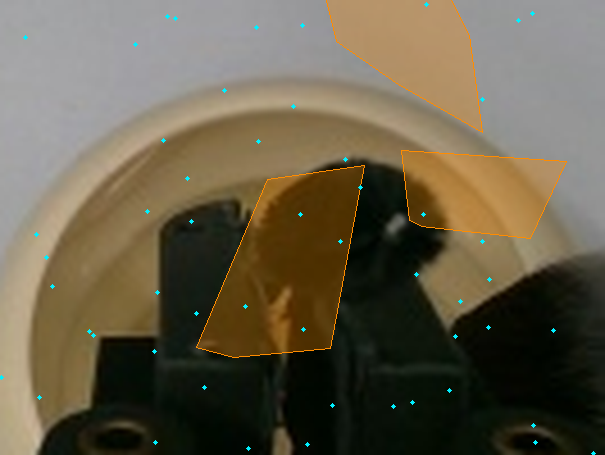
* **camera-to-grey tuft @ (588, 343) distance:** 5 inches
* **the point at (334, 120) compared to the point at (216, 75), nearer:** The point at (334, 120)
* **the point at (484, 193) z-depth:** 6 inches
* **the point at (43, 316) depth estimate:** 6 inches
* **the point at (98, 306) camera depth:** 7 inches
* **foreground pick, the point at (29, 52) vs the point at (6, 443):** The point at (6, 443)
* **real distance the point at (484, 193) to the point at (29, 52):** 7 inches
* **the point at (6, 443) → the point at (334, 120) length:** 3 inches
